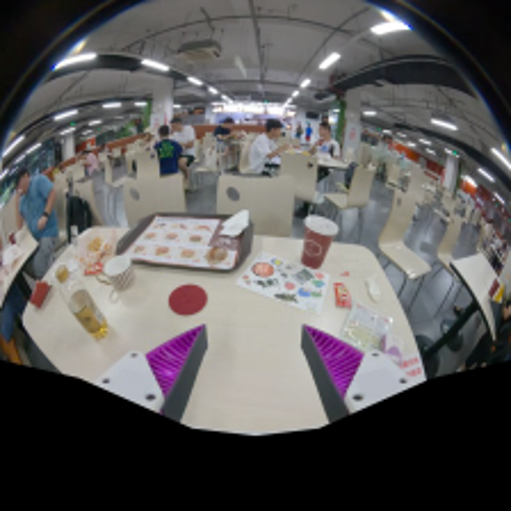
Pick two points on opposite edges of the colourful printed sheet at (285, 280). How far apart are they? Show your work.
Actual size ≈ 20.3 cm
Edge pixels: (250, 268), (325, 295)
Size in the image = √((325 - 250)² + (295 - 268)²) = 80 px
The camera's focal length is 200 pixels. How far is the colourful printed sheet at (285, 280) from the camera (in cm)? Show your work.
Distance from the camera = focal length · actual size / size in the image = 200 · 20.3 / 80 = 50.8 cm
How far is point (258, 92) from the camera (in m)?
5.570
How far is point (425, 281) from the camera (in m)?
1.606
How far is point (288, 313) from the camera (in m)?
0.410
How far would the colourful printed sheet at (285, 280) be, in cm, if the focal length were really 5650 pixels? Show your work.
Distance from the camera = focal length · actual size / size in the image = 5650 · 20.3 / 80 = 1433.7 cm
